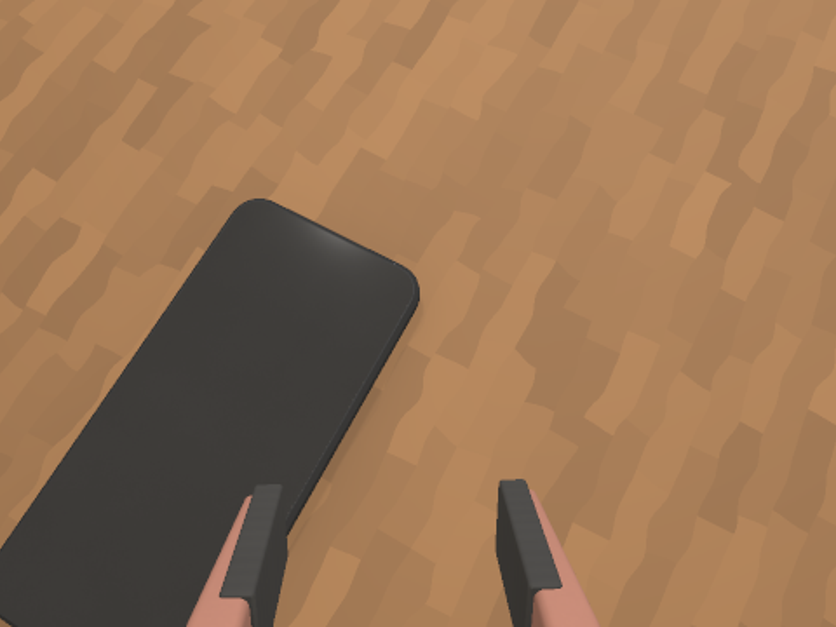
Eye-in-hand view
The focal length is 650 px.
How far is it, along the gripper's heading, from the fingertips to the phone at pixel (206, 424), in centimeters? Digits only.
7
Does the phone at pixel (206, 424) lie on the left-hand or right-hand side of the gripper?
left
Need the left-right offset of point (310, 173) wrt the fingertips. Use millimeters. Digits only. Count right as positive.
-28
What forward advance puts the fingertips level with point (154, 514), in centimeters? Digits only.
5
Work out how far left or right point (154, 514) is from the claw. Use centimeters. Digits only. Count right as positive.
-7
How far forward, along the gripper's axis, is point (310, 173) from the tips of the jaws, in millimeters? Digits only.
130
